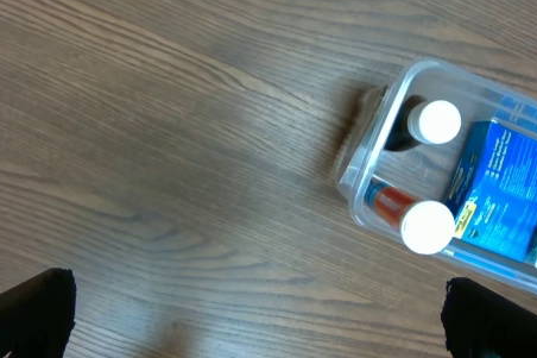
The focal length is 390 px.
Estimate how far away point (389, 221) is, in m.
0.27
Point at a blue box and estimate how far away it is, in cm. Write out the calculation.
Location: (511, 165)
Endpoints: (476, 244), (523, 135)
Size in pixels = sqrt((523 - 476)^2 + (244 - 135)^2) = 119 px
True size: about 10.9 cm
Depth = focal length * true size / size in pixels = 390 * 10.9 / 119 = 35.7 cm
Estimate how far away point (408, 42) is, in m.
0.37
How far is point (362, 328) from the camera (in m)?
0.39
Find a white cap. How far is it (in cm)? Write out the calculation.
Location: (435, 121)
Endpoints: (408, 121), (460, 121)
Size in pixels = 460 - 408 = 52 px
True size: about 3.3 cm
Depth = focal length * true size / size in pixels = 390 * 3.3 / 52 = 24.8 cm
